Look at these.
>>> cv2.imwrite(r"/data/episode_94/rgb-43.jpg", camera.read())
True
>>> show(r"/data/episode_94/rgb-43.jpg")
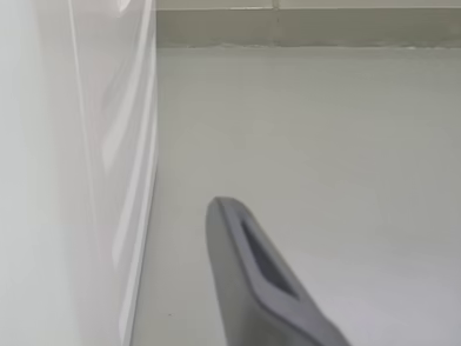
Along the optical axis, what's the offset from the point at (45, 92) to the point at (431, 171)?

The difference in camera distance, the point at (431, 171) minus the point at (45, 92), is 61.9 cm.

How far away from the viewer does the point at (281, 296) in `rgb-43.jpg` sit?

The camera depth at the point at (281, 296) in `rgb-43.jpg` is 8.6 cm.

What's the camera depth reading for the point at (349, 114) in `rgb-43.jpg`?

The camera is separated from the point at (349, 114) in `rgb-43.jpg` by 95.3 cm.

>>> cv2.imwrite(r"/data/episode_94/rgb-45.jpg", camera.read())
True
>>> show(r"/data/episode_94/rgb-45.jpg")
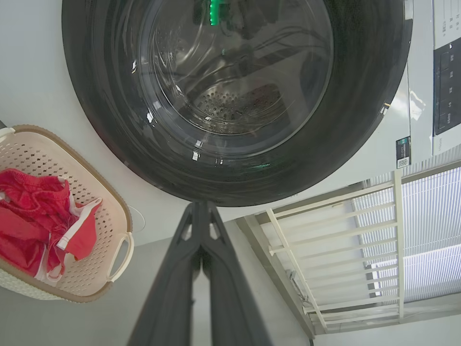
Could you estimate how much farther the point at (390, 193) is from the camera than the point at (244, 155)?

The front-to-back separation from the point at (244, 155) back to the point at (390, 193) is 117.7 cm.

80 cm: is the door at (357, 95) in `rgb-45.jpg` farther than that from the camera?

no

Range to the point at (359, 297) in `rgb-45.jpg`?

The point at (359, 297) in `rgb-45.jpg` lies at roughly 218.7 cm from the camera.

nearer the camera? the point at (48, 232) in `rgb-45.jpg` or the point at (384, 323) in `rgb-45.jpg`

Looking at the point at (48, 232) in `rgb-45.jpg` and the point at (384, 323) in `rgb-45.jpg`, what sits nearer the lens is the point at (48, 232) in `rgb-45.jpg`.

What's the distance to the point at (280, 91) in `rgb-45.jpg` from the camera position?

The camera sees the point at (280, 91) in `rgb-45.jpg` at a depth of 42.8 cm.

